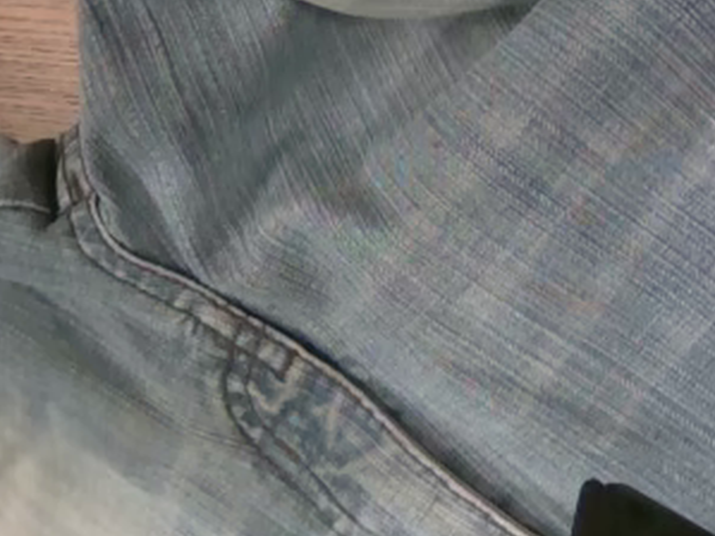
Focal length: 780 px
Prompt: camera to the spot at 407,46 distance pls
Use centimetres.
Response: 19.7

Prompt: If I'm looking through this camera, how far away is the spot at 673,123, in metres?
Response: 0.182

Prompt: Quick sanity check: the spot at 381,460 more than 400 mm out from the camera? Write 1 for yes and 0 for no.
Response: 0

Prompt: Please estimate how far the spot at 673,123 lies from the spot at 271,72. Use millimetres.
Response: 99

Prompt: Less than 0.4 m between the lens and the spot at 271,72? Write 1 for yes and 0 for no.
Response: 1

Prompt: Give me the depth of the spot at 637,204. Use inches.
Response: 7.3

